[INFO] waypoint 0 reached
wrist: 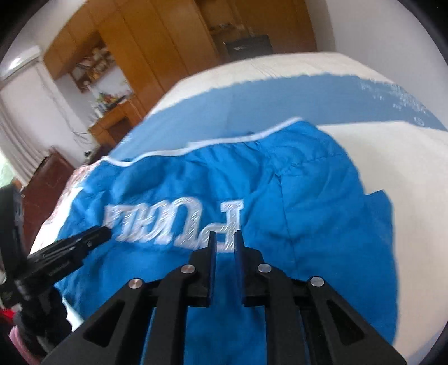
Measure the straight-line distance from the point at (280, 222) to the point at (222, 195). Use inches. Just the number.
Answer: 2.8
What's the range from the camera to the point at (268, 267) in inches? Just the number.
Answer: 3.0
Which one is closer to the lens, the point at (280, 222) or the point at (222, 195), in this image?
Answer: point at (280, 222)
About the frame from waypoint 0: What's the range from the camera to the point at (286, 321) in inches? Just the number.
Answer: 1.8
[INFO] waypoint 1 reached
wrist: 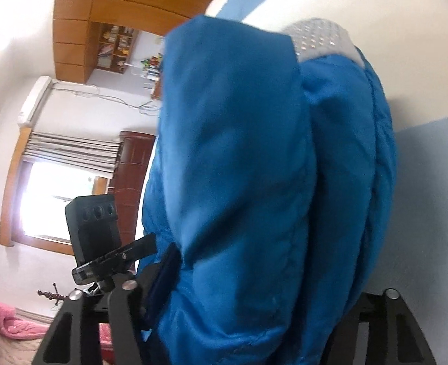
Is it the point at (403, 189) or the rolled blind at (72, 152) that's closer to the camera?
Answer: point at (403, 189)
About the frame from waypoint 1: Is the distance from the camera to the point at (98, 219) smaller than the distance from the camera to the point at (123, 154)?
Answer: yes
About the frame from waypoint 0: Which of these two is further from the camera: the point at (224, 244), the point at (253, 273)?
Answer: point at (224, 244)
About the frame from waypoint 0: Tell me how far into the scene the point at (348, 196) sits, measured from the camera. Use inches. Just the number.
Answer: 5.2
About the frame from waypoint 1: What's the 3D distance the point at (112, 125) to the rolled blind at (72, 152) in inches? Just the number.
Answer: 27.9
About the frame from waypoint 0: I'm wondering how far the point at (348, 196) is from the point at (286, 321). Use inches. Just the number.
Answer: 5.3
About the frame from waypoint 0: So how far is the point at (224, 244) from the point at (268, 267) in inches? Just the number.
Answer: 3.2
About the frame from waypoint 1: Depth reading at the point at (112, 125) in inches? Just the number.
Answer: 99.0
